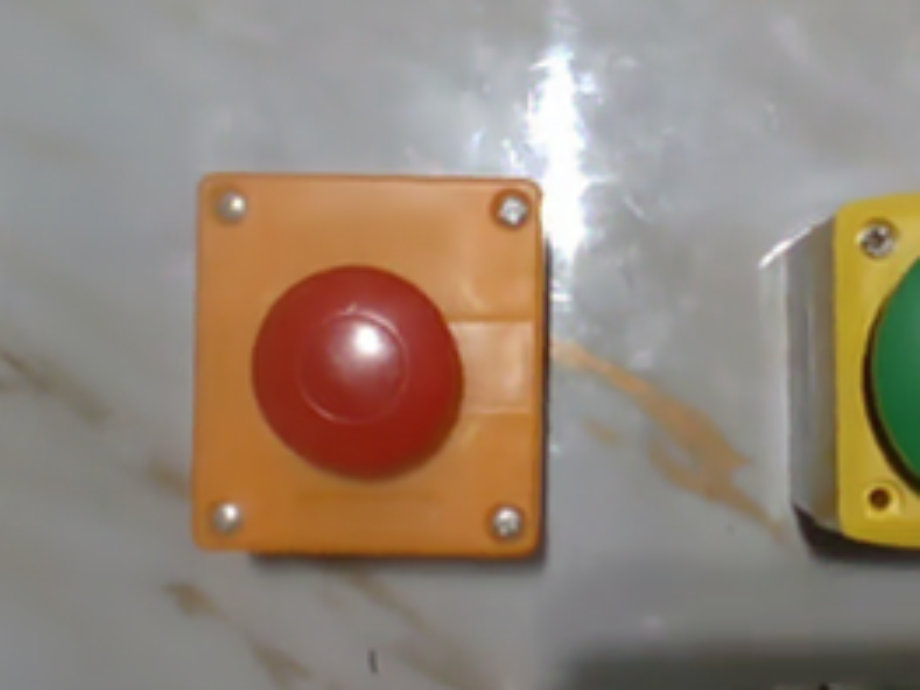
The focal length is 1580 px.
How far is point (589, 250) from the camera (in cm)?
39.1
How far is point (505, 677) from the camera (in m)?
0.390
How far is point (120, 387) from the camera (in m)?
0.390
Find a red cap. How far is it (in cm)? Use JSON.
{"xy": [362, 376], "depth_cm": 30.3}
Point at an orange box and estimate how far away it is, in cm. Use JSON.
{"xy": [446, 232], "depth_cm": 32.7}
